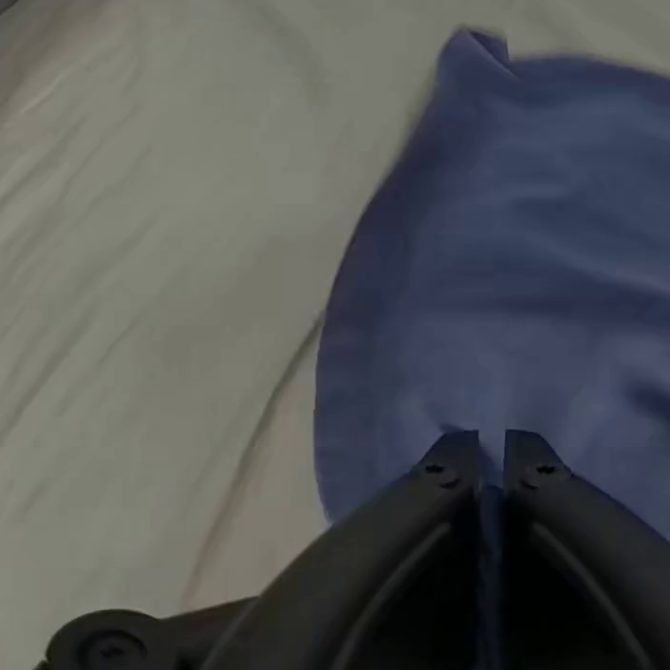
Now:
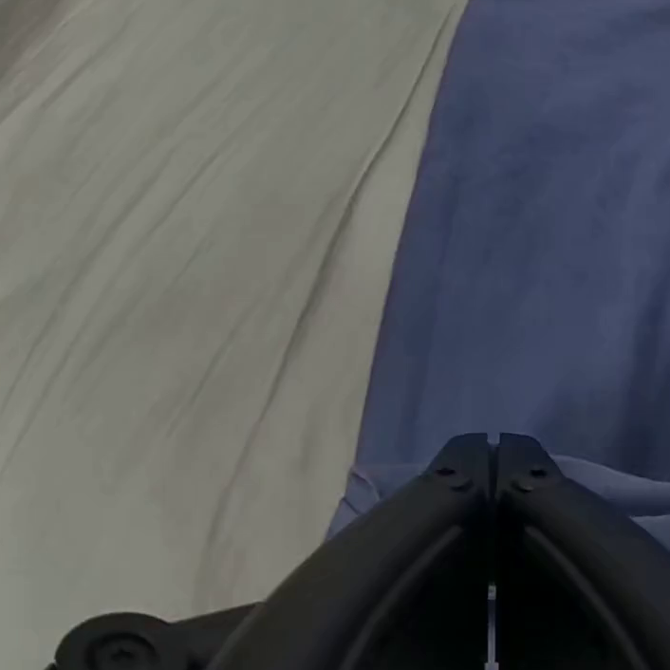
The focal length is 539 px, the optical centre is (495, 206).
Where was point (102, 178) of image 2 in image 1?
[33, 320]
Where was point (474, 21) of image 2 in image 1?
[431, 167]
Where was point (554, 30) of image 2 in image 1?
[521, 183]
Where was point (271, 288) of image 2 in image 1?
[192, 483]
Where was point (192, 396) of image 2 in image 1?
[114, 584]
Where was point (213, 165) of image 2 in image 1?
[139, 326]
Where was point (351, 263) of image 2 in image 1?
[274, 467]
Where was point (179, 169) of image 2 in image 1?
[106, 325]
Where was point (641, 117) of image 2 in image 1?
[611, 302]
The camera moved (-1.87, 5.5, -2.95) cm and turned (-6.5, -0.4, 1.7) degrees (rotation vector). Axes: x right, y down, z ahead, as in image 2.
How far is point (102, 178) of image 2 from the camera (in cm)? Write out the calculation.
Match in image 1: (33, 320)
Lens distortion: too large to triangulate
Depth ≈ 23.5 cm
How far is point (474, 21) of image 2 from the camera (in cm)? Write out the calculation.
Match in image 1: (431, 167)
Lens distortion: too large to triangulate
Depth ≈ 28.6 cm
